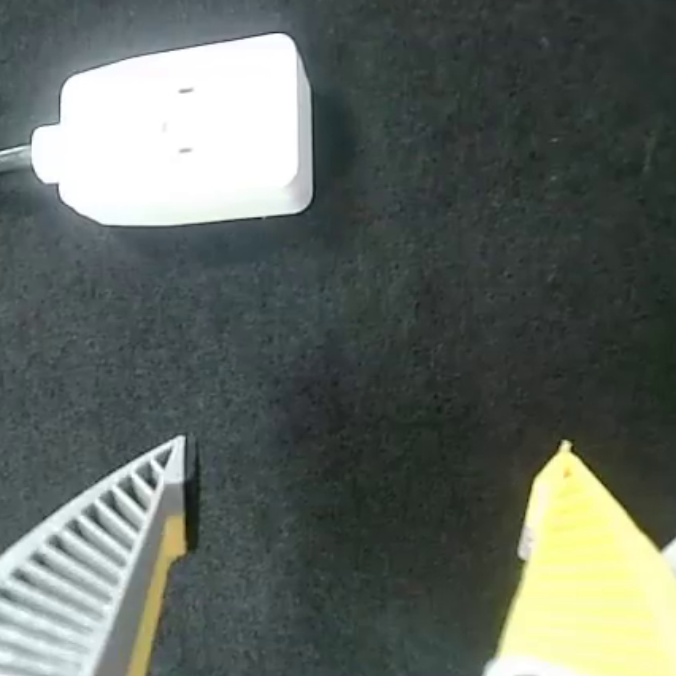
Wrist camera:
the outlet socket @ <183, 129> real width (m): 0.03
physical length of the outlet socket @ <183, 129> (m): 0.05
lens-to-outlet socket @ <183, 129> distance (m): 0.12
